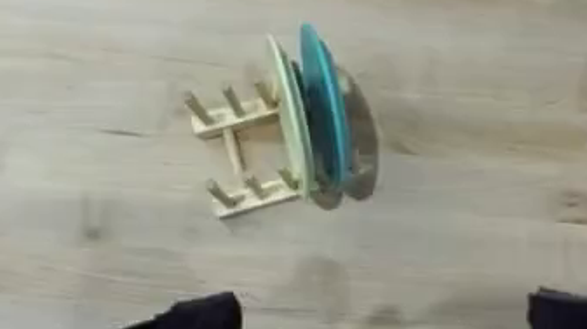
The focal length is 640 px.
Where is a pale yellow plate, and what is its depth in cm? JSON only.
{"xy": [293, 115], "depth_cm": 38.8}
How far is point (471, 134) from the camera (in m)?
0.509
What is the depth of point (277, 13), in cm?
52.2
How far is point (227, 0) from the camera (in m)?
0.524
